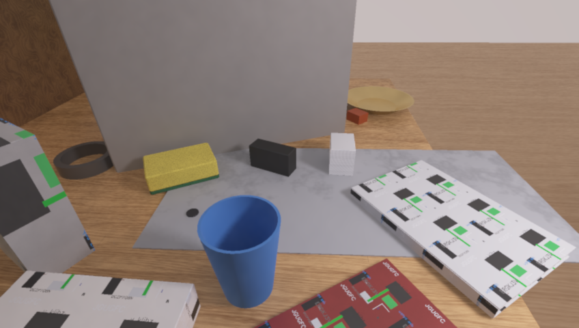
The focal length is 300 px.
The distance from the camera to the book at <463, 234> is 38.5 centimeters.
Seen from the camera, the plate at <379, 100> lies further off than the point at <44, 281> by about 50.2 centimeters.
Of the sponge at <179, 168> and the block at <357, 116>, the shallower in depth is the sponge.
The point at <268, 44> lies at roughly 51.7 centimeters from the camera.
